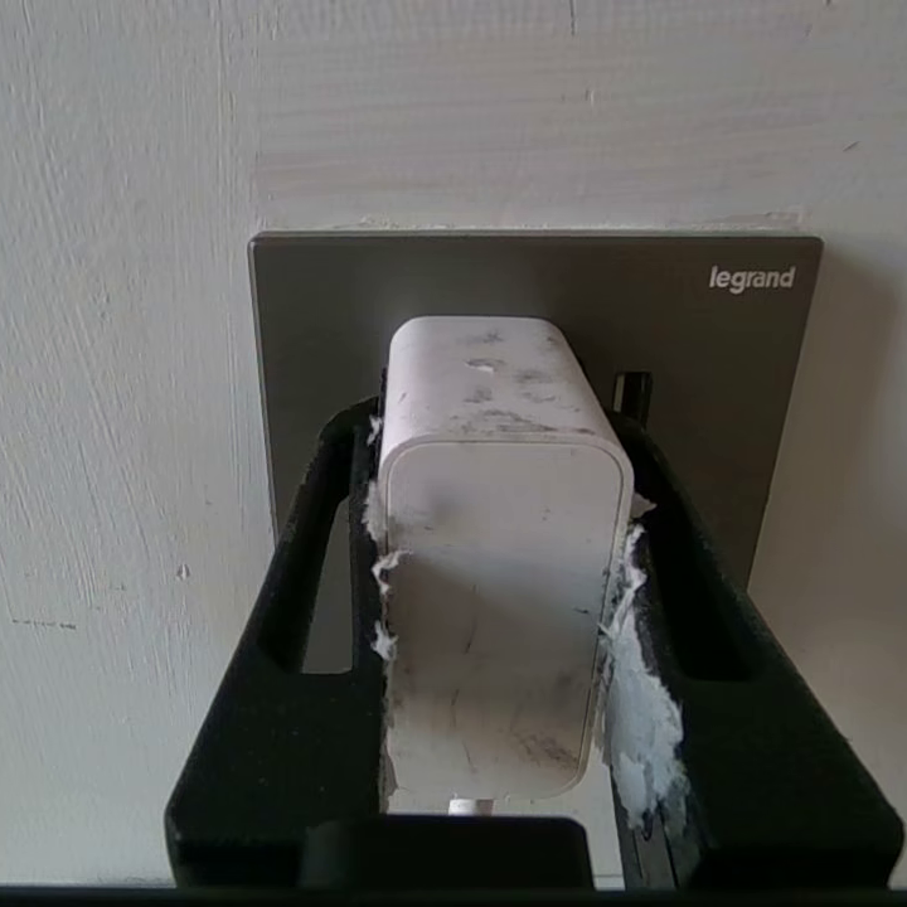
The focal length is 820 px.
### Where in the image can you see the adapter? Return JSON.
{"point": [501, 554]}

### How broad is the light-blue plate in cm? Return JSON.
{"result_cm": null}

### Do you have the dark grey wall socket in sight? Return JSON.
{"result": true}

